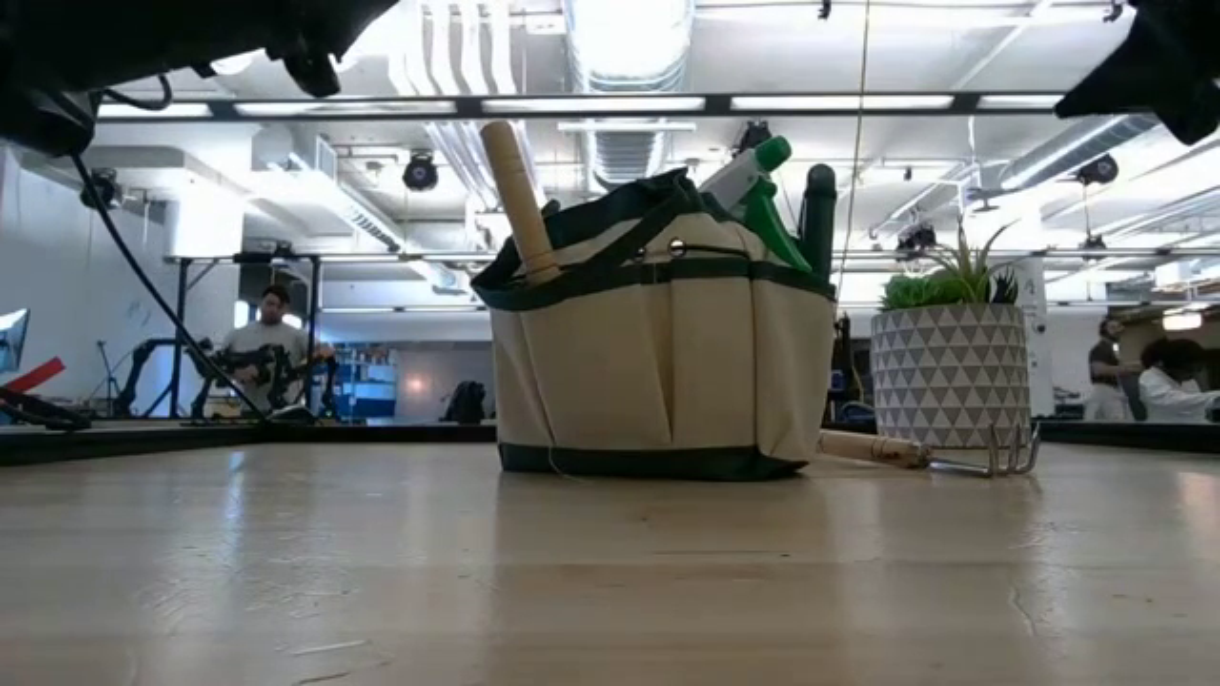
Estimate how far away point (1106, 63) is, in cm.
45.9
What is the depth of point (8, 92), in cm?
34.0
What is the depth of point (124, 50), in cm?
33.9
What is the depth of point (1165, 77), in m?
0.43
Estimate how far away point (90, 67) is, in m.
0.34
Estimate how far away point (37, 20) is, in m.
0.32
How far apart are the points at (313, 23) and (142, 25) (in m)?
0.10
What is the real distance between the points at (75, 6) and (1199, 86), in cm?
73.2
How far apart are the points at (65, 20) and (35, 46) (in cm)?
2.1
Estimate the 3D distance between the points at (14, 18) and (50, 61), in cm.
2.4
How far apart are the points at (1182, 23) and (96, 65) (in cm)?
67.4
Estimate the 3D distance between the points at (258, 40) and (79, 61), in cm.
8.9
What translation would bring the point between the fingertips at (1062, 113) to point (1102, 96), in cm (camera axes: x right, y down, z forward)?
1.2, -0.4, -2.4
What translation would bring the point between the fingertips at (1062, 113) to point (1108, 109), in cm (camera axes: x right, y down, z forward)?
2.3, 0.3, -1.5
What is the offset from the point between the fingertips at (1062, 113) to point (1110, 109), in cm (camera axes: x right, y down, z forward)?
2.5, 0.3, -1.5
